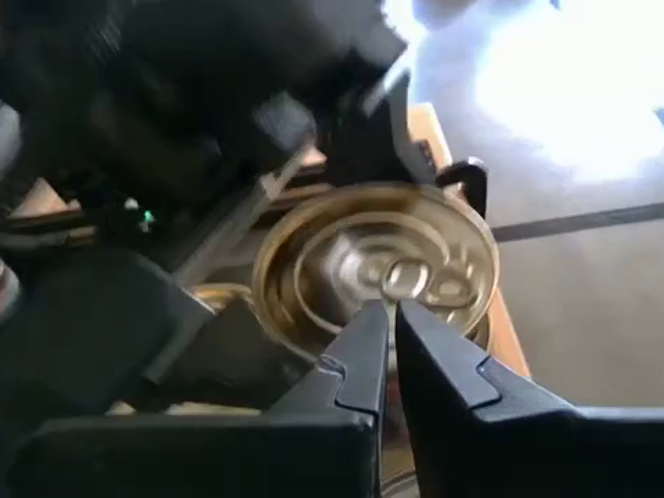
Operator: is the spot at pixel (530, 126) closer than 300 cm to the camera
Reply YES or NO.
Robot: YES.
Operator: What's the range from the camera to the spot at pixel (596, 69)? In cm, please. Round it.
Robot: 207 cm.
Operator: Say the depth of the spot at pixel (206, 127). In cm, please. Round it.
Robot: 13 cm.
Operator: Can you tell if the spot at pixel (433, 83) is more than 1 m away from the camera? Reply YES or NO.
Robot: YES.
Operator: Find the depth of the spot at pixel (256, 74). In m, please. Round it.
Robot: 0.12 m.
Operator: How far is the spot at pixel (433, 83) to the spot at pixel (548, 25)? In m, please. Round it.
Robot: 0.84 m.
